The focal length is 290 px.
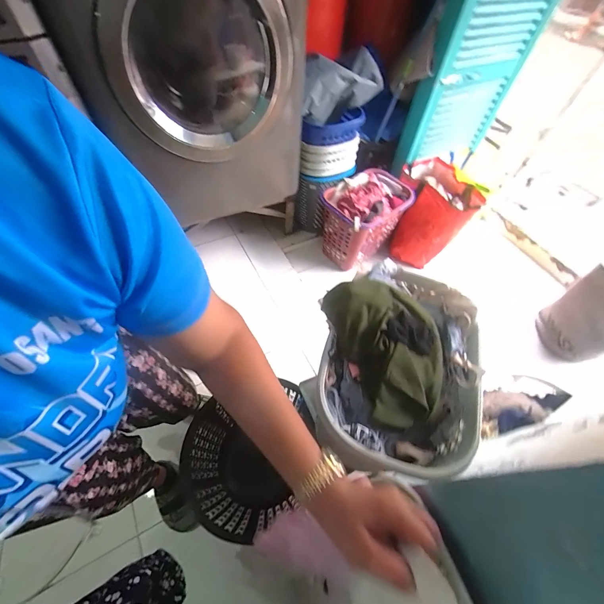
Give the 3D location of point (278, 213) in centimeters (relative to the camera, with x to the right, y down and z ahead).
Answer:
(-12.9, -48.3, 159.4)

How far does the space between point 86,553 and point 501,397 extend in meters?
1.46

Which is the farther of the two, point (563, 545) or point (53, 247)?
point (563, 545)

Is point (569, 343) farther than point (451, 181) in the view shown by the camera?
No

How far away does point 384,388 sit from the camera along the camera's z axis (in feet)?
1.82

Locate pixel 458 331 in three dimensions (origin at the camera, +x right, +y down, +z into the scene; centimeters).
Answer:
(35.0, 6.5, 65.3)

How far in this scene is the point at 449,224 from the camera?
1479 mm

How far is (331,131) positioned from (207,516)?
4.747 ft

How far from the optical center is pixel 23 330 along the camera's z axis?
16.5 centimetres

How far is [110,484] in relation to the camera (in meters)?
0.57

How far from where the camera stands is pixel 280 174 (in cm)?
142.1

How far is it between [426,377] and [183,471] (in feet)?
2.56

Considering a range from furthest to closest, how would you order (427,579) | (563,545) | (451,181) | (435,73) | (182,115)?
(451,181), (435,73), (182,115), (563,545), (427,579)

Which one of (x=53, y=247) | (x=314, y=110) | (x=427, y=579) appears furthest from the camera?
(x=314, y=110)

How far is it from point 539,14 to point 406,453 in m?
1.90

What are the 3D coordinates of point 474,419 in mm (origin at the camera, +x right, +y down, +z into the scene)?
(332, 227, 561)

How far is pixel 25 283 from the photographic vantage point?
0.15m

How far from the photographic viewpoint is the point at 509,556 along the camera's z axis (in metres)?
0.52

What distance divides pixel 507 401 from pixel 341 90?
52.97 inches

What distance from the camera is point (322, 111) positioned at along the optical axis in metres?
1.24

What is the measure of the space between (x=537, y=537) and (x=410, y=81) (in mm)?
1782

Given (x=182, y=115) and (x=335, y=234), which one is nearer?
(x=182, y=115)

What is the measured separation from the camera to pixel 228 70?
1121 millimetres
